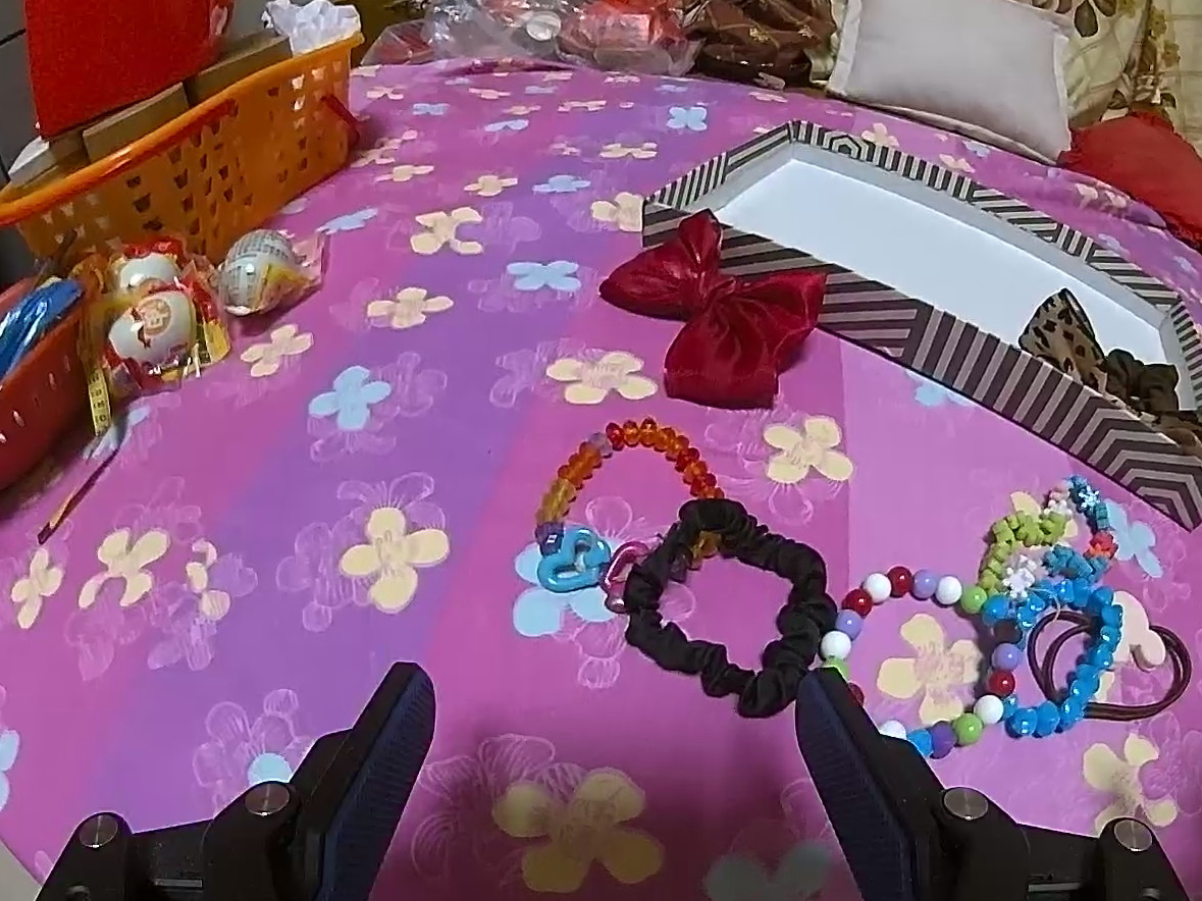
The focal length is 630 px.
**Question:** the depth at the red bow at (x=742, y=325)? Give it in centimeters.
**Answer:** 25.2 cm

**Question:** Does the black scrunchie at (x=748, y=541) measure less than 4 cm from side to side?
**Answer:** nope

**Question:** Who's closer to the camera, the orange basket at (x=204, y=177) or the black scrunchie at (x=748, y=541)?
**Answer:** the black scrunchie

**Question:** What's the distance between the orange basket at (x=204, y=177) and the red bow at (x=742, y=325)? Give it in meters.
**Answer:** 0.351 m

